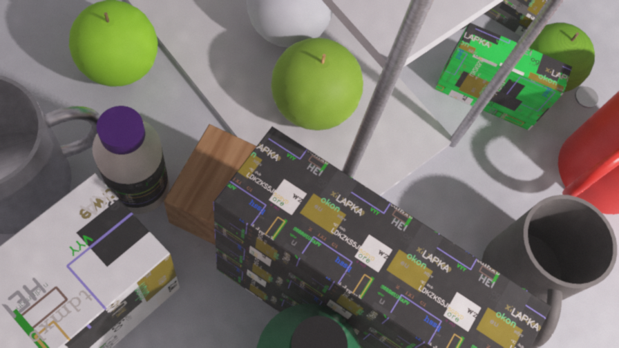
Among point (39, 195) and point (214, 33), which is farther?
point (214, 33)

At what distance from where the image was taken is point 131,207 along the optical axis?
537 millimetres

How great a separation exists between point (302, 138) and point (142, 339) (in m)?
0.20

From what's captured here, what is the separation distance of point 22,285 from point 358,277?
0.674 ft

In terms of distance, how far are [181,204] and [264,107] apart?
131 mm

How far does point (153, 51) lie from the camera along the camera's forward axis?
0.56 m

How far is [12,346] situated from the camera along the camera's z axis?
0.41 m

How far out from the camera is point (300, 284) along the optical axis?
431 millimetres

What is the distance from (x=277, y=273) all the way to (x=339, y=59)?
185 mm

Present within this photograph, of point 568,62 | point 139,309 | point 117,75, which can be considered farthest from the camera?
point 568,62

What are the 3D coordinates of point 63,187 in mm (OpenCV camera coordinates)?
(-189, 10, 535)

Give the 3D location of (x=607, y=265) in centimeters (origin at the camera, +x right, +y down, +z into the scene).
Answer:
(20.9, 6.4, 48.8)

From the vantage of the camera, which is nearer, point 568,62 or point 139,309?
point 139,309

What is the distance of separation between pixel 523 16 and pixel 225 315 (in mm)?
375

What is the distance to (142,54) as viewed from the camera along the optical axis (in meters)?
0.55

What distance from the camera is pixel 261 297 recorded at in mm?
530

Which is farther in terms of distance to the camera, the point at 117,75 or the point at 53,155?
the point at 117,75

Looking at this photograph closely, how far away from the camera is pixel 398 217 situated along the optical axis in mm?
405

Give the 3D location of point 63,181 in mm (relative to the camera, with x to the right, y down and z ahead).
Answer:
(-188, 6, 534)

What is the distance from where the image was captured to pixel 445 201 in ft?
1.92

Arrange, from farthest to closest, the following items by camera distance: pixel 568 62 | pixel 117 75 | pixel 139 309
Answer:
pixel 568 62 > pixel 117 75 > pixel 139 309

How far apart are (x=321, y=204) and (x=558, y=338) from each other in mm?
266

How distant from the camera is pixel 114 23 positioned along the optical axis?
54.0 cm
